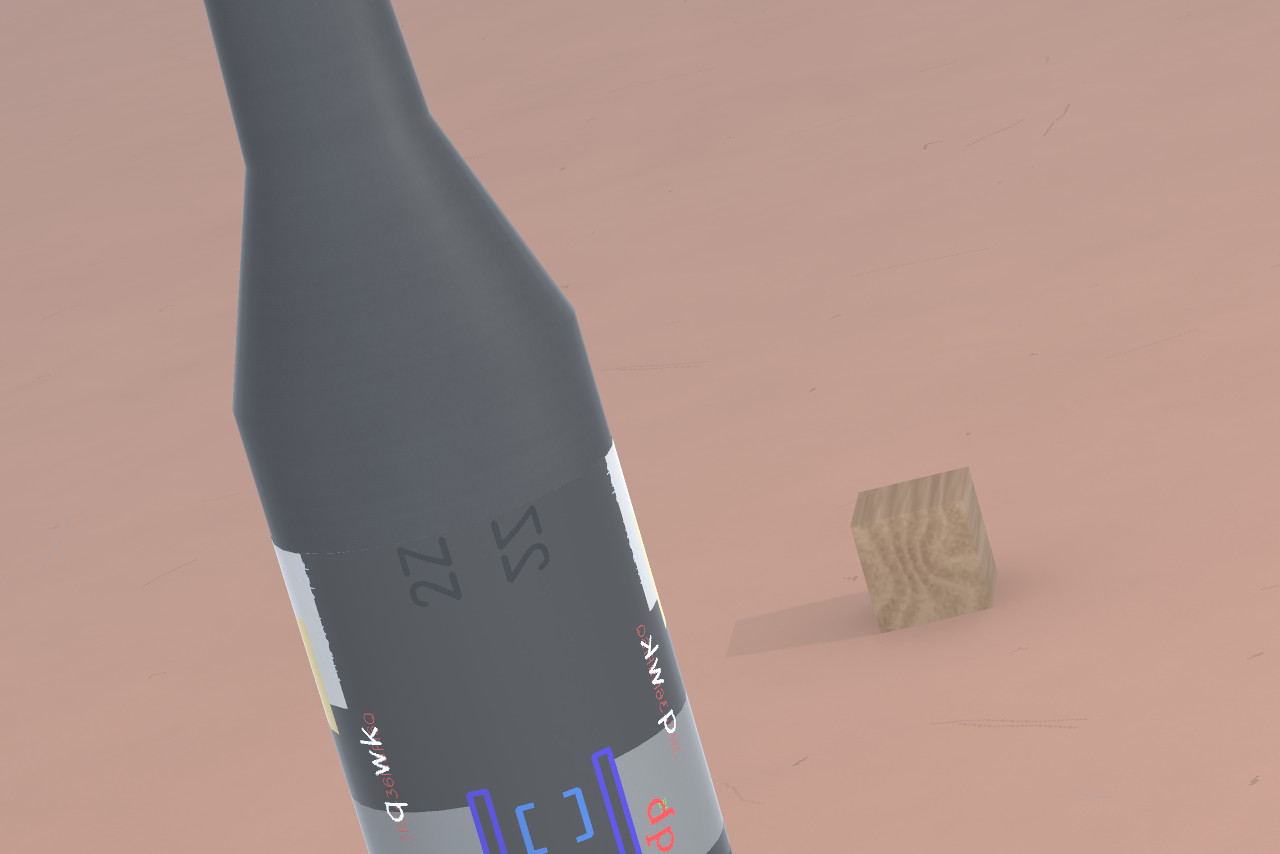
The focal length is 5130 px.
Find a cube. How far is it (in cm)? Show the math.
Location: (924, 550)
Opposite edges: (907, 481), (940, 619)
Span in pixels = sqrt((940 - 907)**2 + (619 - 481)**2) = 142 px
True span ~ 3.3 cm
Distance = focal length * true span / span in pixels = 5130 * 3.3 / 142 = 119.2 cm
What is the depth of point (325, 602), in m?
0.852
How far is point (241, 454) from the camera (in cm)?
143.9
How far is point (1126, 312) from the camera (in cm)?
131.8
